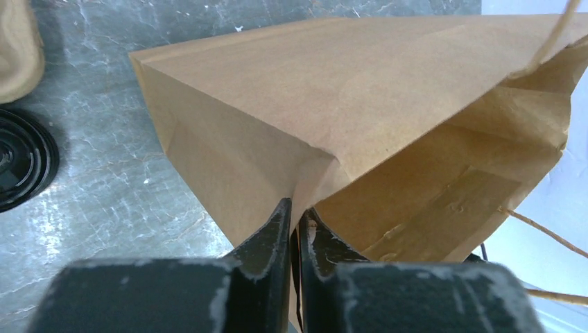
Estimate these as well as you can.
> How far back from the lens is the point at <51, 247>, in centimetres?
31.0 cm.
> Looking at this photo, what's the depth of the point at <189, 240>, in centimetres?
38.6 cm.
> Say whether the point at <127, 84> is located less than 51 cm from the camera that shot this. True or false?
True.
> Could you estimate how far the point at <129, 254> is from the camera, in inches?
13.8 in.
